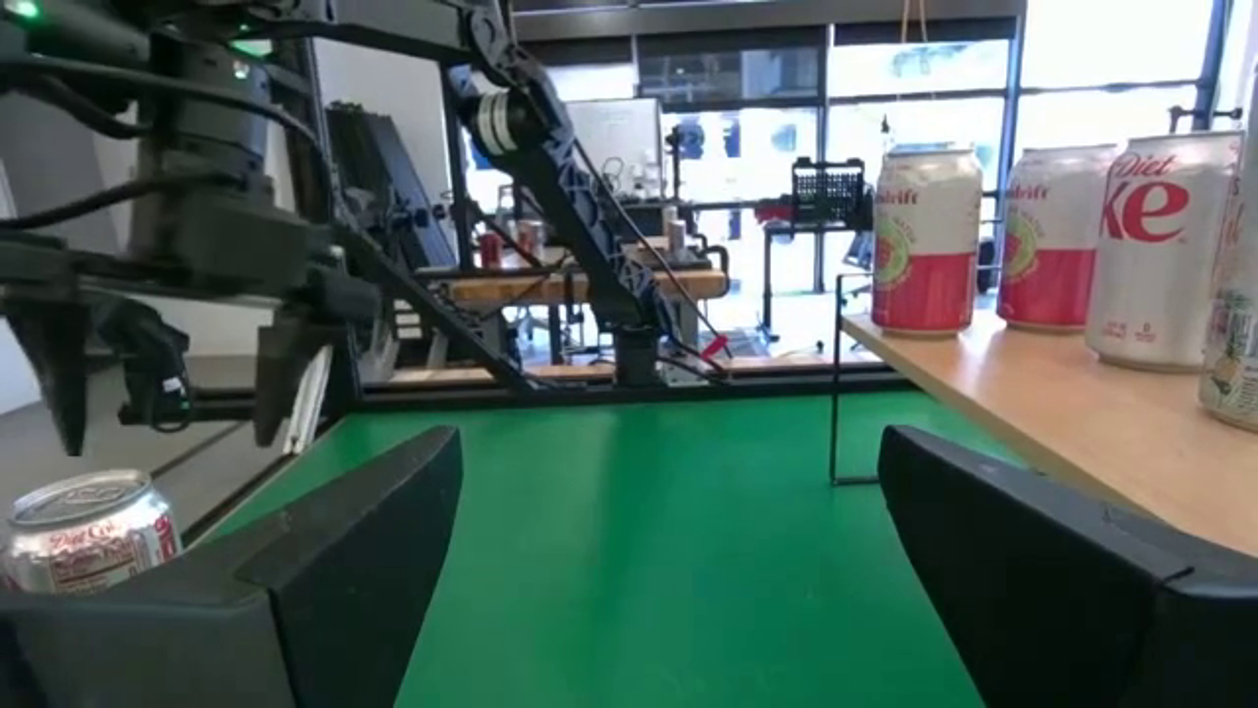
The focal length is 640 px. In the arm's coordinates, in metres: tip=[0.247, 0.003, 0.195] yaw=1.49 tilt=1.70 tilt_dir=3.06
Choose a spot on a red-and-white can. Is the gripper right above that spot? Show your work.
Red-and-white can: pixel (1168, 187)
Where the gripper would land: below the image
Offset right in the image: about 0.266 m
Offset up in the image: about 0.230 m
Image right, in the arm's axes = (cos(yaw), sin(yaw)) = (cos(1.49), sin(1.49)) = (0.081, 0.997)
Image up, in the arm's axes = (-sin(yaw), cos(yaw)) = (-0.997, 0.081)
Move = offset right * image right + offset up * image up = 0.266 * (0.081, 0.997) + 0.230 * (-0.997, 0.081) = (-0.208, 0.284) m
Target = tip + move = (0.247, 0.003) + (-0.208, 0.284) = (0.039, 0.287) m
Distance to move = sqrt((-0.208)^2 + 0.284^2) = 0.352 m
Lined up (within 0.02 m)? 0.352 >= 0.02, so no
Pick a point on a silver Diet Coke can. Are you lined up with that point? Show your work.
Silver Diet Coke can: pixel (89, 524)
Where the gripper would land: below the image
Offset right in the image: about -0.271 m
Offset up in the image: about 0.174 m
Image right, in the arm's axes = (cos(yaw), sin(yaw)) = (cos(1.49), sin(1.49)) = (0.081, 0.997)
Image up, in the arm's axes = (-sin(yaw), cos(yaw)) = (-0.997, 0.081)
Move = offset right * image right + offset up * image up = -0.271 * (0.081, 0.997) + 0.174 * (-0.997, 0.081) = (-0.195, -0.256) m
Target = tip + move = (0.247, 0.003) + (-0.195, -0.256) = (0.052, -0.253) m
Distance to move = sqrt((-0.195)^2 + (-0.256)^2) = 0.322 m
Lined up (within 0.02 m)? 0.322 >= 0.02, so no
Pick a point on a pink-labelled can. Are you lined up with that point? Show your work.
Pink-labelled can: pixel (928, 197)
Where the gripper would land: below the image
Offset right in the image: about 0.187 m
Offset up in the image: about 0.323 m
Image right, in the arm's axes = (cos(yaw), sin(yaw)) = (cos(1.49), sin(1.49)) = (0.081, 0.997)
Image up, in the arm's axes = (-sin(yaw), cos(yaw)) = (-0.997, 0.081)
Move = offset right * image right + offset up * image up = 0.187 * (0.081, 0.997) + 0.323 * (-0.997, 0.081) = (-0.307, 0.213) m
Target = tip + move = (0.247, 0.003) + (-0.307, 0.213) = (-0.060, 0.216) m
Distance to move = sqrt((-0.307)^2 + 0.213^2) = 0.374 m
Lined up (within 0.02 m)? 0.374 >= 0.02, so no
